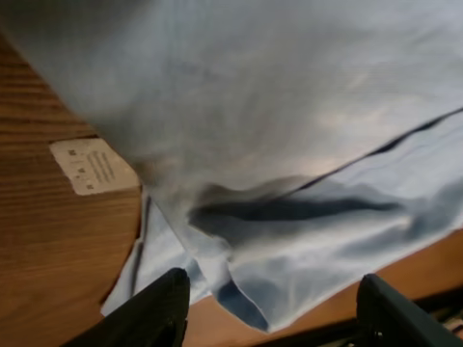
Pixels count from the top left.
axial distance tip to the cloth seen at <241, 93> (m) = 0.039
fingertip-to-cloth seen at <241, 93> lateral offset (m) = 0.011 left
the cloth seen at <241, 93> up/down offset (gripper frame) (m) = 0.050 up
